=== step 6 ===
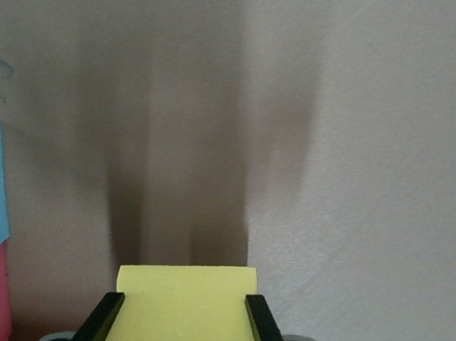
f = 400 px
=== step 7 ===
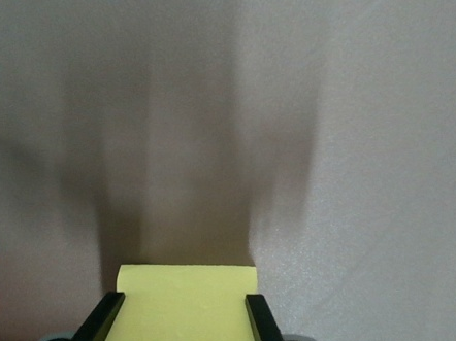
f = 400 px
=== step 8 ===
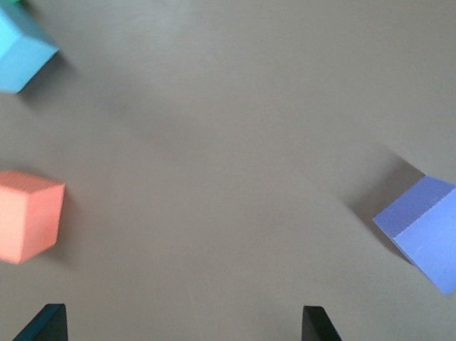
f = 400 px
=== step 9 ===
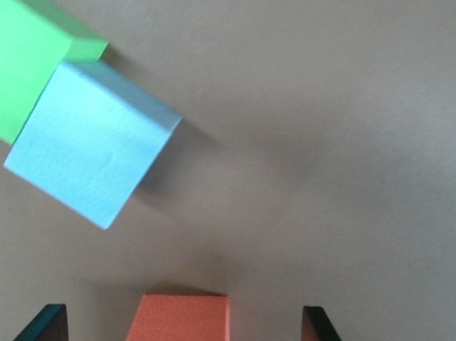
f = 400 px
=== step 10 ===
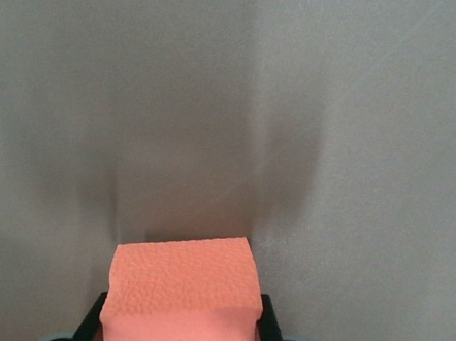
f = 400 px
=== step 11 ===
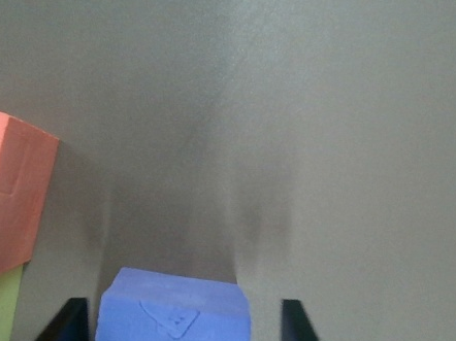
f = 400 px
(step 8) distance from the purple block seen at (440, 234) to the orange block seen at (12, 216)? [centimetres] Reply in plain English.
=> The real-world distance between the purple block seen at (440, 234) and the orange block seen at (12, 216) is approximately 34.0 cm.
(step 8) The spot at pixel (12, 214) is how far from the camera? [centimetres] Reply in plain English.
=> The spot at pixel (12, 214) has a depth from the camera of 32.6 cm.
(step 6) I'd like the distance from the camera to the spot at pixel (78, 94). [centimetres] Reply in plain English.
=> Relative to the camera, the spot at pixel (78, 94) sits at a depth of 17.5 cm.
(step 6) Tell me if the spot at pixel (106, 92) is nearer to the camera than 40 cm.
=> Yep.
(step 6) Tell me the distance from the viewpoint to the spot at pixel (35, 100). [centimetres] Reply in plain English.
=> The camera is separated from the spot at pixel (35, 100) by 17.7 cm.
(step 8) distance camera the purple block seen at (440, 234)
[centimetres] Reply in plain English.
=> The image puts the purple block seen at (440, 234) at a depth of 29.9 cm.
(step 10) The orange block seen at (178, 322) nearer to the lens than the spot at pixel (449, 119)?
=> Yep.
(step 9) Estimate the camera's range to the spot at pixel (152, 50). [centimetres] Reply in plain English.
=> The depth of the spot at pixel (152, 50) is 23.3 cm.
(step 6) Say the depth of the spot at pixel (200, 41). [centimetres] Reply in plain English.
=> By my estimate, the spot at pixel (200, 41) is 16.8 cm from the camera.
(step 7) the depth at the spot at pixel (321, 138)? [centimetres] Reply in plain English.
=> Along the camera's viewing axis, the spot at pixel (321, 138) is 16.1 cm out.
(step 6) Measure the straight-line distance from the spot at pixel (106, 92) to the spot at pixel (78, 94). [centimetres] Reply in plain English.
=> The spot at pixel (78, 94) lies at a distance from the spot at pixel (106, 92) of about 1.2 cm.
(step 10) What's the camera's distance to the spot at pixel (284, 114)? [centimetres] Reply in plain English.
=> The z-distance from the camera to the spot at pixel (284, 114) is 17.6 cm.
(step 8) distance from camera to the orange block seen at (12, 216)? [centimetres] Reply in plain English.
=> Measured from the camera, the orange block seen at (12, 216) is 32.6 cm away.
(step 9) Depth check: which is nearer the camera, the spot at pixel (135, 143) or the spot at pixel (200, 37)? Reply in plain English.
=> Weighing the spot at pixel (135, 143) against the spot at pixel (200, 37) for camera distance, the nearer is the spot at pixel (135, 143).
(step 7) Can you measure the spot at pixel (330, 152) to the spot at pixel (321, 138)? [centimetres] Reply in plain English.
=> The direct distance between the spot at pixel (330, 152) and the spot at pixel (321, 138) works out to 0.7 cm.
